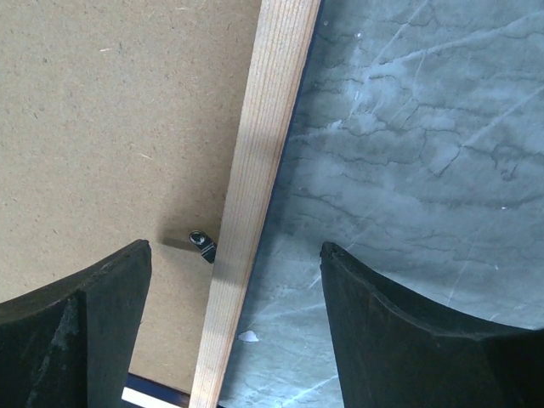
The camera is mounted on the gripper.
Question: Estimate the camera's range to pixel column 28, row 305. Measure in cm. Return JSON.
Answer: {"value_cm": 7.8}

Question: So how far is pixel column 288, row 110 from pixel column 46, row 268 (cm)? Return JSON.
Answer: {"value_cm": 15.6}

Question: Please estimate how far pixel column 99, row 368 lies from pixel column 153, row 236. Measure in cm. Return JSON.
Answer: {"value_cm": 7.3}

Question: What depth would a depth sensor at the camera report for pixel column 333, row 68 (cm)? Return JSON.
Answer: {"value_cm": 11.8}

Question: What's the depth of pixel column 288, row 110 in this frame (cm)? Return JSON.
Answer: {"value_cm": 11.1}

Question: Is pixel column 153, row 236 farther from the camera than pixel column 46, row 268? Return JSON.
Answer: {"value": false}

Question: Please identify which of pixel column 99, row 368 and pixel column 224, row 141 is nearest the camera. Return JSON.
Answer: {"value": "pixel column 99, row 368"}

